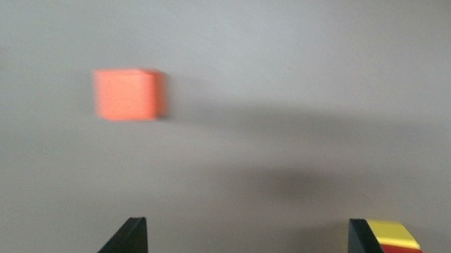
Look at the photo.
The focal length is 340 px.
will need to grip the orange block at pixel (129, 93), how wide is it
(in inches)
My estimate is 2 in.
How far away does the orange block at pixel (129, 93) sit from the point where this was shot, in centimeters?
I'd estimate 35 cm.
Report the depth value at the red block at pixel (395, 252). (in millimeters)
357 mm or so.
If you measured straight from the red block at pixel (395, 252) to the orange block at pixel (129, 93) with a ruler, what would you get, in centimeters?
I'd say 32 cm.
